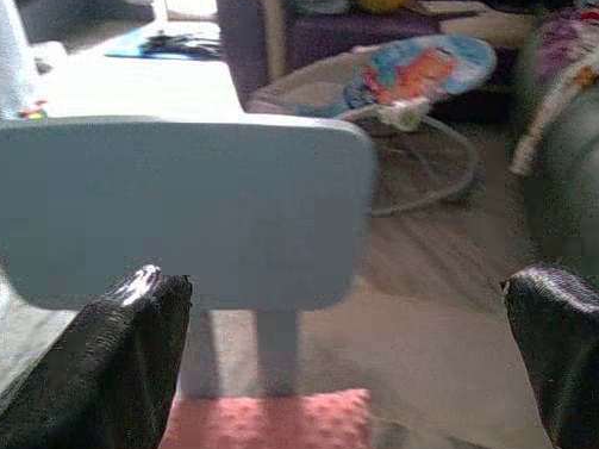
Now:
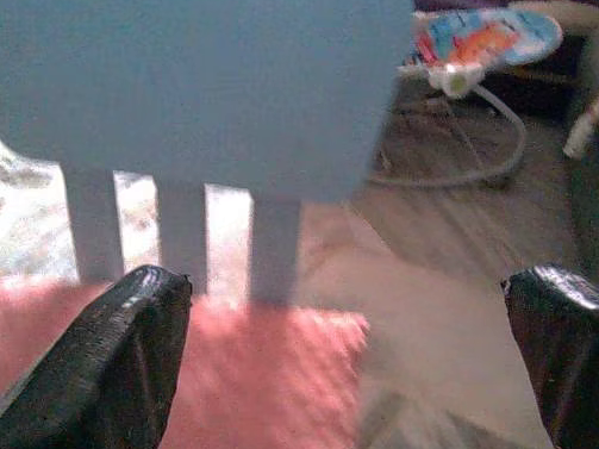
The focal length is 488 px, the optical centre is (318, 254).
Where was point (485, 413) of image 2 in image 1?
[479, 430]
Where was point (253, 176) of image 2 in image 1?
[252, 298]
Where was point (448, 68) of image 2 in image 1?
[396, 104]
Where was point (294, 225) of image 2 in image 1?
[294, 329]
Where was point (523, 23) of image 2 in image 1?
[457, 47]
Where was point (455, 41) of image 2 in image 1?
[398, 70]
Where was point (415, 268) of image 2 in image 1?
[395, 299]
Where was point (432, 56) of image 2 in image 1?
[379, 86]
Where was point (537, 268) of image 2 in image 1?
on the gripper
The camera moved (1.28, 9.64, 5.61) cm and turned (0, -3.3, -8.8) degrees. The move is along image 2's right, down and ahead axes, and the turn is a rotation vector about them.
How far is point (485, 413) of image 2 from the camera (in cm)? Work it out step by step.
In image 1: (479, 430)
Lens distortion: small
Corrected for the turn = (479, 430) rotated by (0, 3.3, 8.8) degrees = (481, 459)
Disparity in y = 459 - 413 = 46 px
Pixels from centre = 459 - 254 = 205 px
Depth = (focal length * move down - pixels from centre * move ahead) / disparity = (488 * 9.64 - 205 * 5.61) / 46 = (4704.32 - 1150.05) / 46 = 3554.27 / 46 = 77.3 cm
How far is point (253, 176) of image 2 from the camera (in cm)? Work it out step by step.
In image 1: (252, 298)
Lens distortion: small
Corrected for the turn = (252, 298) rotated by (0, 3.3, 8.8) degrees = (274, 289)
Disparity in y = 289 - 176 = 113 px
Pixels from centre = 289 - 254 = 35 px
Depth = (focal length * move down - pixels from centre * move ahead) / disparity = (488 * 9.64 - 35 * 5.61) / 113 = (4704.32 - 196.35) / 113 = 4507.97 / 113 = 39.9 cm
